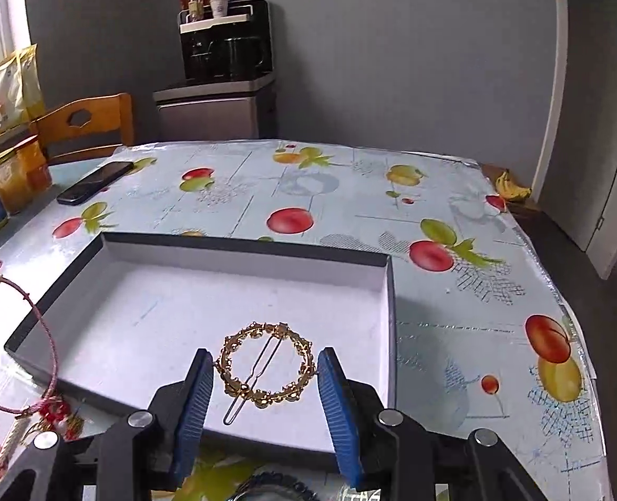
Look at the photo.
| the surface at (217, 127) depth from viewpoint | 1071 millimetres. |
| the surface at (39, 377) depth from viewpoint | 172 millimetres. |
| the surface at (462, 116) depth from viewpoint | 1227 millimetres. |
| the surface at (172, 87) depth from viewpoint | 1030 millimetres. |
| the surface at (240, 217) depth from viewpoint | 388 millimetres. |
| the surface at (170, 287) depth from viewpoint | 281 millimetres. |
| est. distance the surface at (217, 127) to the surface at (39, 377) | 1056 millimetres. |
